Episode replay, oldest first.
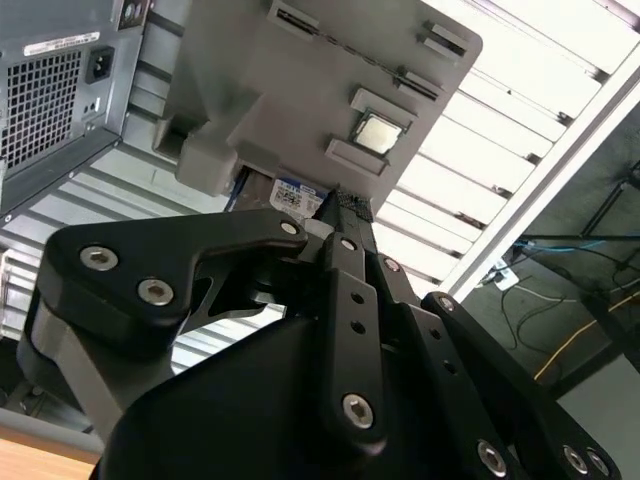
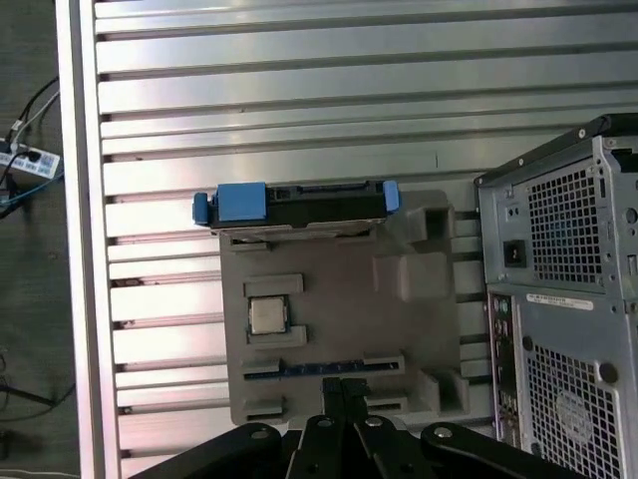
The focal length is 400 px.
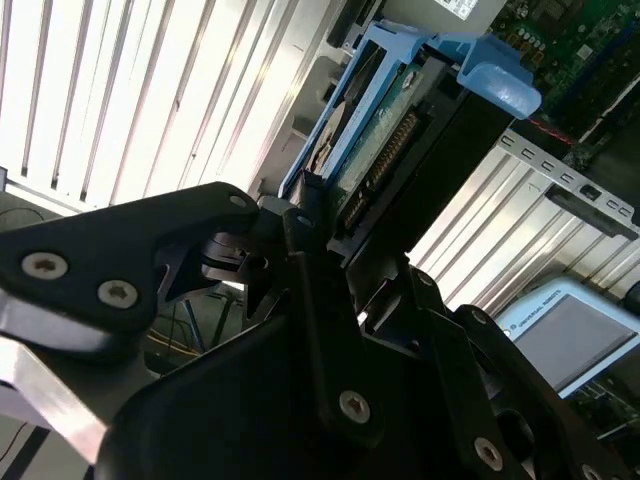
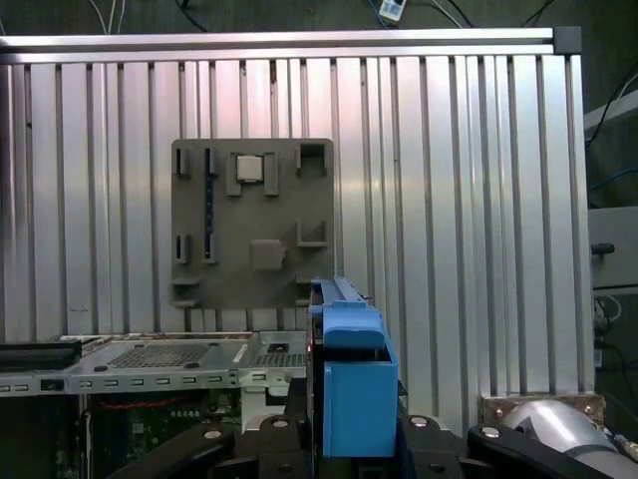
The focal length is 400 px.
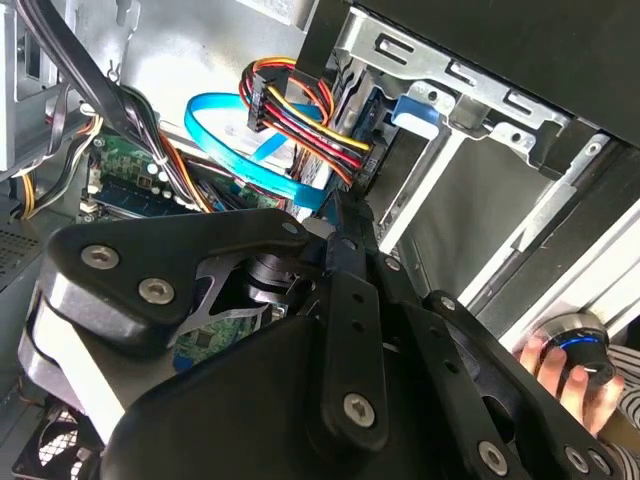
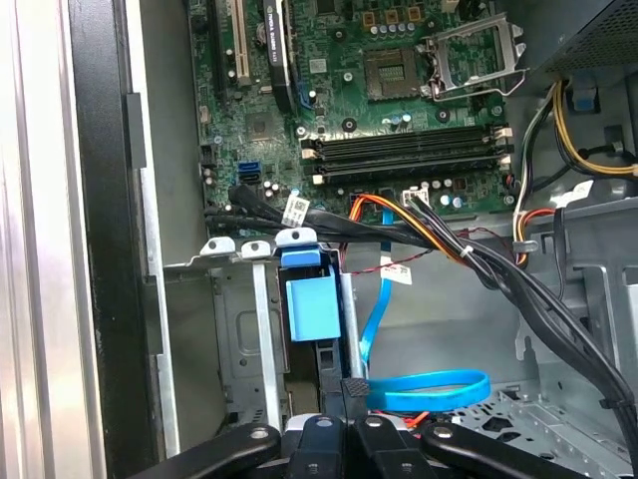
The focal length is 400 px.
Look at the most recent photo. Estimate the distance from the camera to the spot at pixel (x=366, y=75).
31.5 cm
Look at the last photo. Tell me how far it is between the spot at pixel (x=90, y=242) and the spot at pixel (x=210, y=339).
16.3 cm
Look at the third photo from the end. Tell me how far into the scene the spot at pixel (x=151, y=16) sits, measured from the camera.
136.3 cm
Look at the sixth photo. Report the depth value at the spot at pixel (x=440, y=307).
32.6 cm
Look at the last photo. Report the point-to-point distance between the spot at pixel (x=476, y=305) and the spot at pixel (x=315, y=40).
25.3 cm
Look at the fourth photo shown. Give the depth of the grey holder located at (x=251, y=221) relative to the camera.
50.7 cm
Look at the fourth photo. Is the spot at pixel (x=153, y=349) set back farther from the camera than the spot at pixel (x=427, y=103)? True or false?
false
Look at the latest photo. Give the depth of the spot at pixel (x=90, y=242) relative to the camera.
15.4 cm
